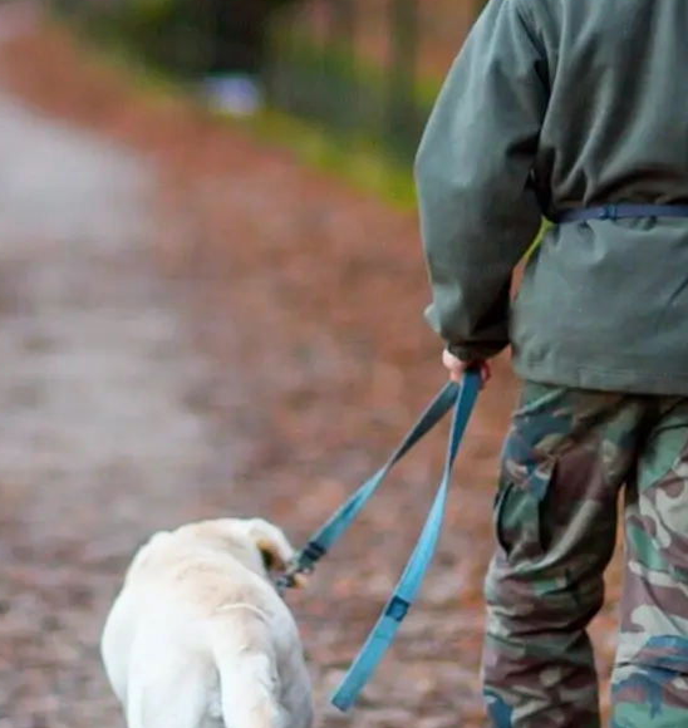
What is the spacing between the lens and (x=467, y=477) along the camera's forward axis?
33.0 ft

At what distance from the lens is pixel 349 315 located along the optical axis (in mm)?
14035

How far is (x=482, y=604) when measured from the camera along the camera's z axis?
8.11 meters

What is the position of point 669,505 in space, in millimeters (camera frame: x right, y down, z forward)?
(660, 286, 4707)

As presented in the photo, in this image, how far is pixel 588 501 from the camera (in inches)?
190

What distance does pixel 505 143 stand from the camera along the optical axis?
4636 mm

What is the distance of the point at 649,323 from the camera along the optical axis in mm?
4587

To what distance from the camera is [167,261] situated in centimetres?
1673

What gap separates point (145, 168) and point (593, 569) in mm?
19186

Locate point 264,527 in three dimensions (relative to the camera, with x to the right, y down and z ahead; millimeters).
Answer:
(-188, 386, 5500)

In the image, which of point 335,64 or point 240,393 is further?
point 335,64

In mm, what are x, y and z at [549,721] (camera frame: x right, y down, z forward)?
(444, 772, 5019)

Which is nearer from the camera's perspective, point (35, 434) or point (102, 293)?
point (35, 434)

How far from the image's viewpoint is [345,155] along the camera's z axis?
872 inches

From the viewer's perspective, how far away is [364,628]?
7891mm

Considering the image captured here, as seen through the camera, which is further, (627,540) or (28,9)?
(28,9)

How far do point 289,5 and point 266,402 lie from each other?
1708 cm

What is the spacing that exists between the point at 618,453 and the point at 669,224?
0.50 metres

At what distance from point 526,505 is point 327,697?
7.63 ft

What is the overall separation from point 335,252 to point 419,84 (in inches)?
153

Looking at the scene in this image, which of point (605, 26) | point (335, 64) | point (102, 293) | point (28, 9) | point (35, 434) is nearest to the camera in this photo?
point (605, 26)

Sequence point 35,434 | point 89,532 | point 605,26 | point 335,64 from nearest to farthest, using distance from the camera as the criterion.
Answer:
point 605,26 → point 89,532 → point 35,434 → point 335,64

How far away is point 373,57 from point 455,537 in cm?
1394
